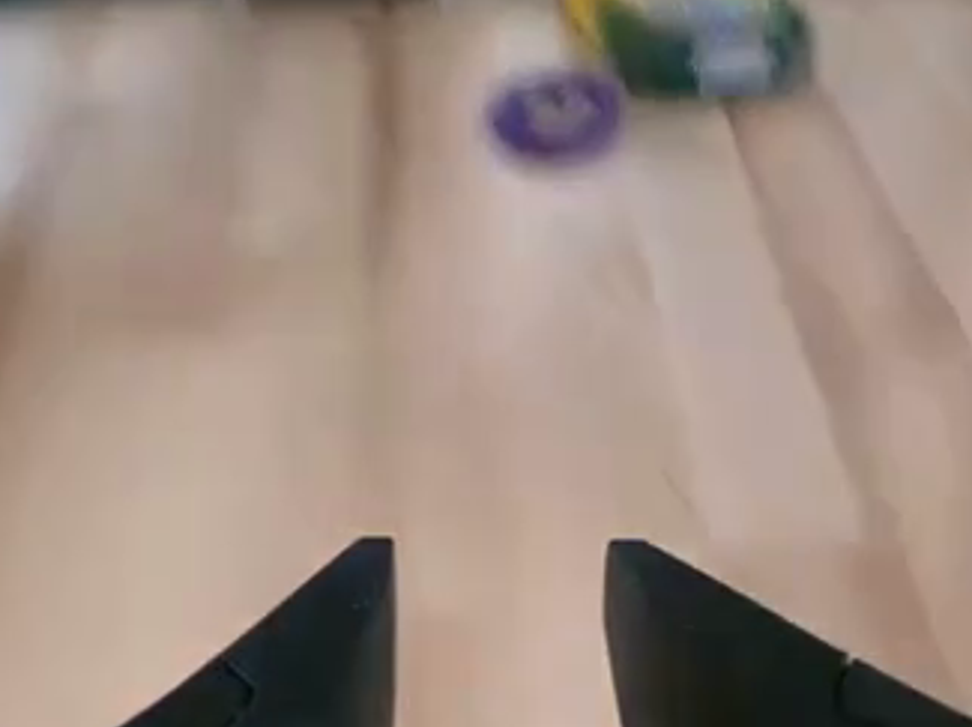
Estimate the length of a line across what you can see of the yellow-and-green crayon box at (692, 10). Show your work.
True size: about 9.4 cm
Opposite edges: (568, 20), (789, 3)
Size in the image = sqrt((789 - 568)^2 + (20 - 3)^2) = 222 px
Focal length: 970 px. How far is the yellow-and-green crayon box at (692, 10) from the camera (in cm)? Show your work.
Distance from the camera = focal length * true size / size in the image = 970 * 9.4 / 222 = 41.1 cm
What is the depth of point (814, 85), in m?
0.40
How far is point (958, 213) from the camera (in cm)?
33.5
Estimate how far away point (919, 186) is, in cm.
34.6
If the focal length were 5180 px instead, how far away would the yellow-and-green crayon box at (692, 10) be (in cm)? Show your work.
Distance from the camera = focal length * true size / size in the image = 5180 * 9.4 / 222 = 219.3 cm
